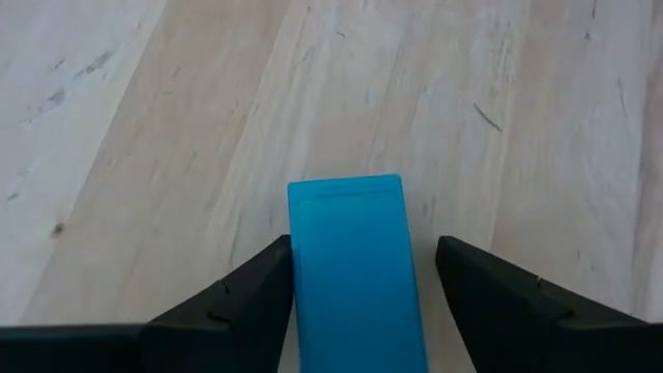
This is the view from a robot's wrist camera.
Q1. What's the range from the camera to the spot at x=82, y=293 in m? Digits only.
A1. 0.097

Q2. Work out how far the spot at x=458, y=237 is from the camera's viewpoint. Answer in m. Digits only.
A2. 0.100

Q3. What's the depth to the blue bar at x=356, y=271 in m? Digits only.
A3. 0.088

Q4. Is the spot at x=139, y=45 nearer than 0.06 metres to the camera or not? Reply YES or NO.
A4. NO

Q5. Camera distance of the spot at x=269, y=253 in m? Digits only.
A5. 0.092

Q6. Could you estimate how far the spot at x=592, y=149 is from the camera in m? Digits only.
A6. 0.104

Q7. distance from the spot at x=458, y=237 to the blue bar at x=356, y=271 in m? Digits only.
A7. 0.034

